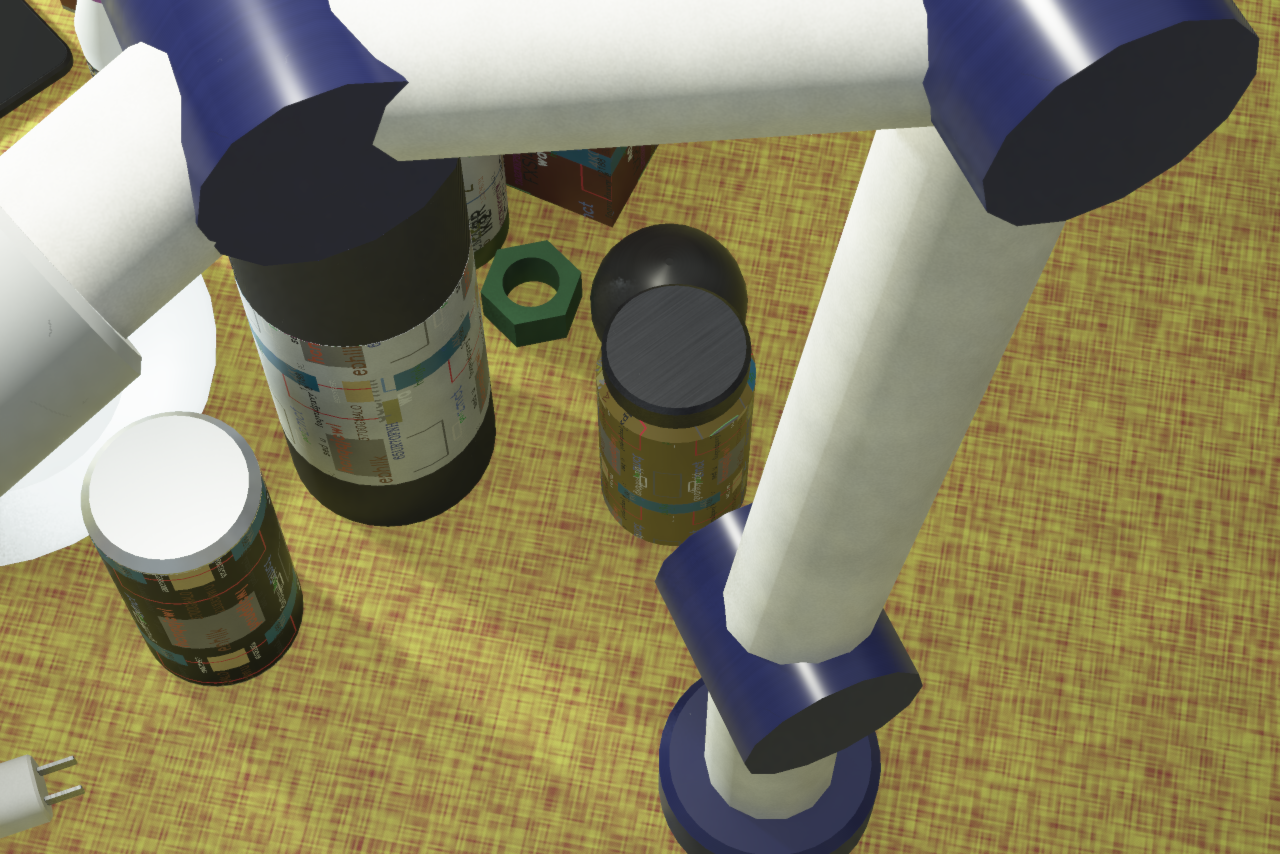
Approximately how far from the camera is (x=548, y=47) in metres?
0.499

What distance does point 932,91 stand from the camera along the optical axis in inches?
18.97

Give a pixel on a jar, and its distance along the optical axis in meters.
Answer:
(674, 411), 0.854 meters

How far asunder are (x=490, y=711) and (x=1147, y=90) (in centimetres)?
51.9

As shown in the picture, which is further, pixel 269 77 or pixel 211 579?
pixel 211 579

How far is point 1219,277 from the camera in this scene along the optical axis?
101.8cm

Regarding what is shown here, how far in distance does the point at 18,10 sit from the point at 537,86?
64.5cm

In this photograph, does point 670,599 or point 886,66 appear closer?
point 886,66

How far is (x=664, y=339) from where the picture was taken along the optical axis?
86.7cm

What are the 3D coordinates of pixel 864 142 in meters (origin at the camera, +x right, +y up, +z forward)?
(0.102, 0.130, 1.051)

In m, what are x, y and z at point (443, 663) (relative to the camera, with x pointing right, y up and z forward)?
(-0.080, -0.096, 0.937)

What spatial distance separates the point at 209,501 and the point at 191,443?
2.5 cm

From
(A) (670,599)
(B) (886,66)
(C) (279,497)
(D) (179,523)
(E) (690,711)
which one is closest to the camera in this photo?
(B) (886,66)

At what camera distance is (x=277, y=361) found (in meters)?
0.859

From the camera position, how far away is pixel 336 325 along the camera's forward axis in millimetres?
813

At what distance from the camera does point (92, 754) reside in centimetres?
92.0

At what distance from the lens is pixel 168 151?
515 millimetres
